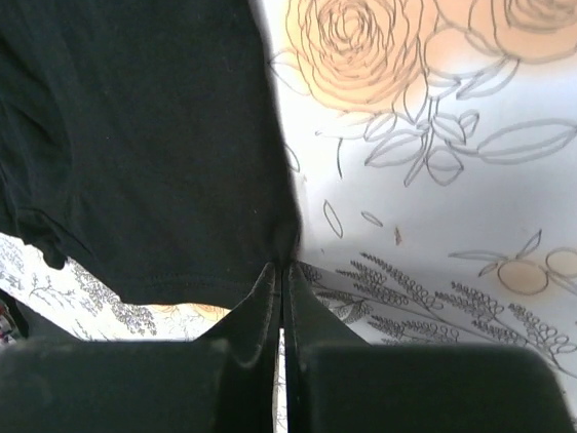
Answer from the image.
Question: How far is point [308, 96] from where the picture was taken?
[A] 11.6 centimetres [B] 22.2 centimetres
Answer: A

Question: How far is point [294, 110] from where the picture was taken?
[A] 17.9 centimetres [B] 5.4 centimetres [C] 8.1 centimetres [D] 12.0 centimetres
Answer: D

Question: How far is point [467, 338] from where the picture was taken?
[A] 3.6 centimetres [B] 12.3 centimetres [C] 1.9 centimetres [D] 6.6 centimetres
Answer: B

